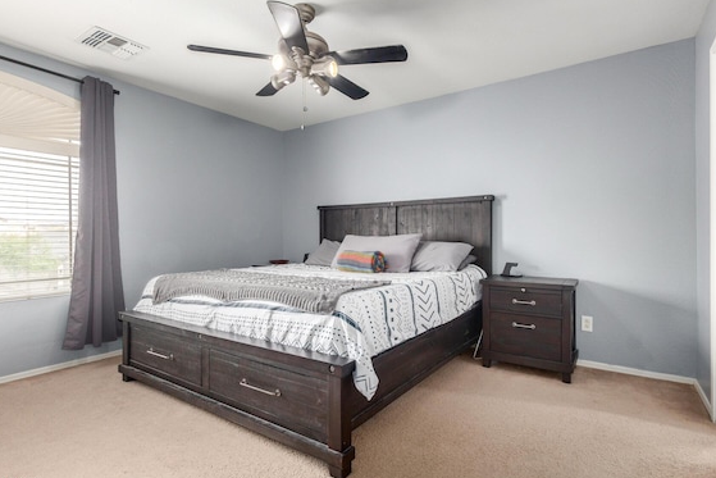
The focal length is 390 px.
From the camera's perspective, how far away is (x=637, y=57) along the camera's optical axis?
2.95 m

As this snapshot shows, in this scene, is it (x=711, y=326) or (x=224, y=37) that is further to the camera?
(x=224, y=37)

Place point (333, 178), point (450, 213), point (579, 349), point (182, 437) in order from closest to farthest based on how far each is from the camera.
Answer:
point (182, 437) → point (579, 349) → point (450, 213) → point (333, 178)

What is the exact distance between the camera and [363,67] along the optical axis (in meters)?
3.25

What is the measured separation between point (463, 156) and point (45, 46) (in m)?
3.55

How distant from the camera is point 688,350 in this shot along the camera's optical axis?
2.77 m

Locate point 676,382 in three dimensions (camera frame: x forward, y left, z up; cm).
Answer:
(278, -230, -104)

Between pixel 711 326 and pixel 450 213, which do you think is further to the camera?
pixel 450 213

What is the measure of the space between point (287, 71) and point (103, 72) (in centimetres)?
218

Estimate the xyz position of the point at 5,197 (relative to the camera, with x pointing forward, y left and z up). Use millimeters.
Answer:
(2950, 2663, 311)

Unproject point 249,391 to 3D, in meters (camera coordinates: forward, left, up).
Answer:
(2.11, 0.59, -0.82)

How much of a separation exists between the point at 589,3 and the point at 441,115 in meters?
1.66

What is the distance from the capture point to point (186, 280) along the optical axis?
2715mm

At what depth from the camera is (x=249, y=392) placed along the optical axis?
211 centimetres

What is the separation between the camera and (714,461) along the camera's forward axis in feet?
5.87

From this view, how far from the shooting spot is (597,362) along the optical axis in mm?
3112

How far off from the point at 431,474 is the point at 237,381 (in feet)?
3.65

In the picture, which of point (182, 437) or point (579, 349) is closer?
point (182, 437)

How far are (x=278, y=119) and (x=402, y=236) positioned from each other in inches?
87.5

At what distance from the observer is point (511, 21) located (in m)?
2.55

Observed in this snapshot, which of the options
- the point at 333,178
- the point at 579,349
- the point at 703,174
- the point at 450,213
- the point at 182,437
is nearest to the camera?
the point at 182,437

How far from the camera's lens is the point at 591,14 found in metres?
2.49

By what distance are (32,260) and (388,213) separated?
3.16m
